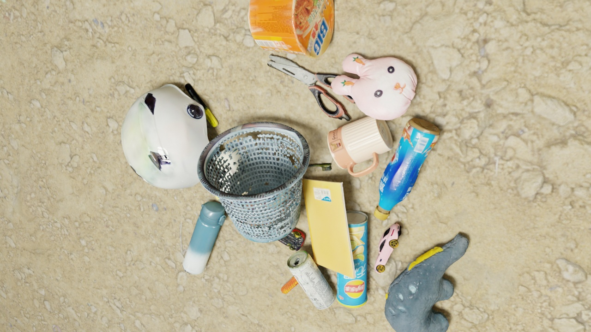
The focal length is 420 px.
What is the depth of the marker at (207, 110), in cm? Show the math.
Opposite edges: (186, 83), (216, 126)
Physical span parallel to the image plane ≈ 12.6 cm
Span in pixels = √((216 - 186)² + (126 - 83)²) = 52 px
Depth = focal length · physical span / span in pixels = 420 · 12.6 / 52 = 101.8 cm
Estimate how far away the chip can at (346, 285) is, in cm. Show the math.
Opposite edges: (353, 210), (351, 308)
Physical span parallel to the image plane ≈ 21.7 cm
Span in pixels = √((353 - 351)² + (308 - 210)²) = 98 px
Depth = focal length · physical span / span in pixels = 420 · 21.7 / 98 = 93.0 cm
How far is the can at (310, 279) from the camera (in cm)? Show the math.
Opposite edges: (294, 253), (329, 307)
Physical span parallel to the image plane ≈ 15.0 cm
Span in pixels = √((329 - 294)² + (307 - 253)²) = 64 px
Depth = focal length · physical span / span in pixels = 420 · 15.0 / 64 = 98.4 cm
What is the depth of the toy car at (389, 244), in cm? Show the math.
Opposite edges: (399, 224), (374, 270)
Physical span parallel to the image plane ≈ 11.2 cm
Span in pixels = √((399 - 374)² + (270 - 224)²) = 52 px
Depth = focal length · physical span / span in pixels = 420 · 11.2 / 52 = 90.5 cm
